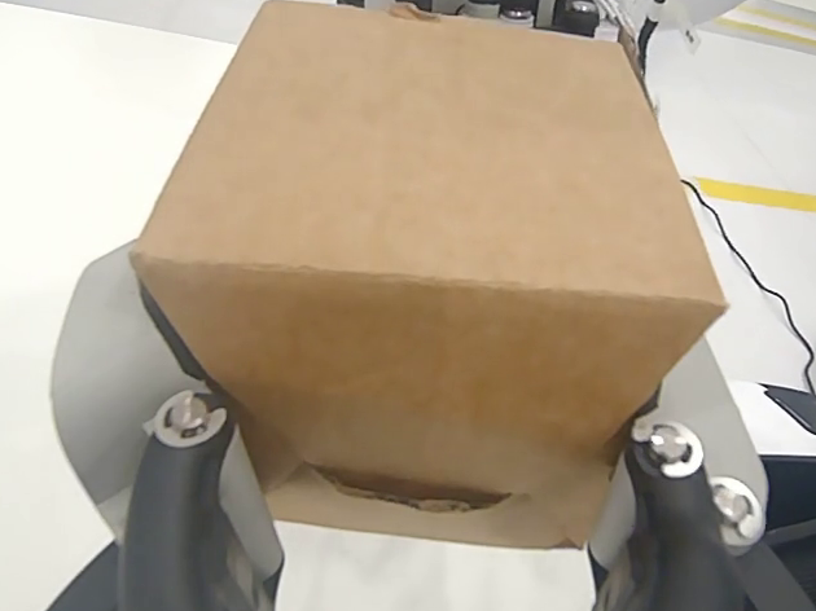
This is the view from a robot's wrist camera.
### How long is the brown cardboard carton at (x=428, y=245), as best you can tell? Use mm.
107 mm.

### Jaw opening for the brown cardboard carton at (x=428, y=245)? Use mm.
76 mm.

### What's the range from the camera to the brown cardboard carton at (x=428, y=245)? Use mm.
82 mm.

